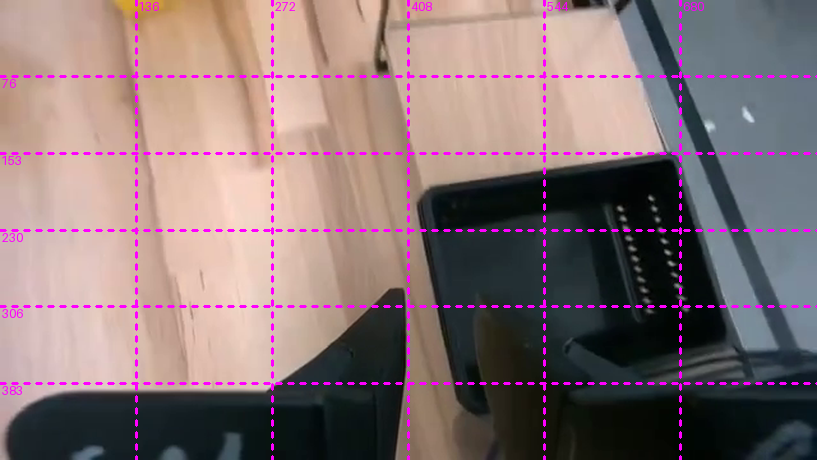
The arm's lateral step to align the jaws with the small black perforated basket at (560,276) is four inches right.
